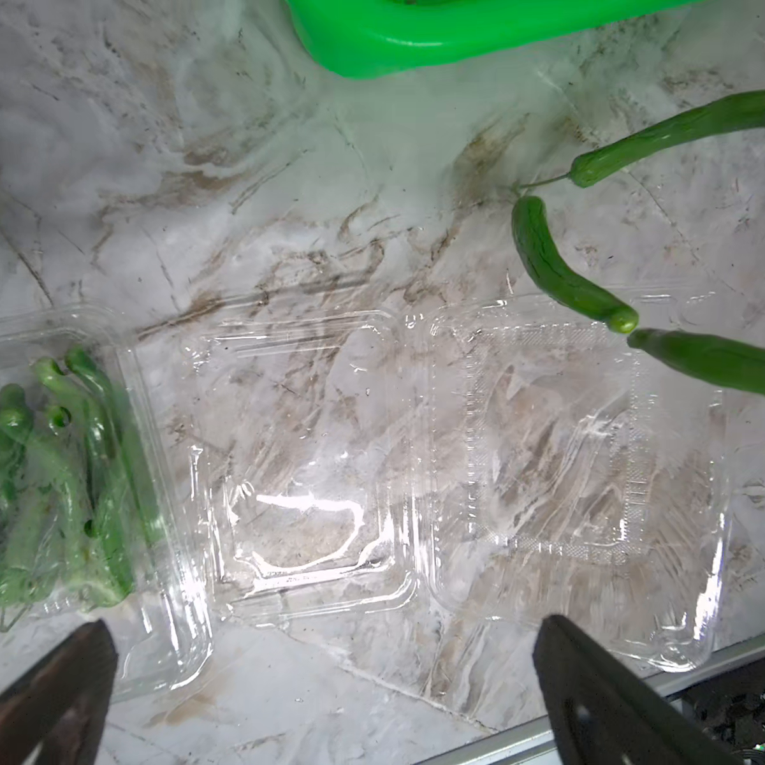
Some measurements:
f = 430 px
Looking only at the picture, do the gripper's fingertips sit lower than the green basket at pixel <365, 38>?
Yes.
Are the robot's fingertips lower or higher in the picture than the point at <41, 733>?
In the picture, the robot's fingertips appear higher than the point at <41, 733>.
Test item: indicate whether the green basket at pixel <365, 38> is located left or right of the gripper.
My answer: right.
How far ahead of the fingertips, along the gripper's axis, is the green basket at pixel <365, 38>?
About 12.8 centimetres.
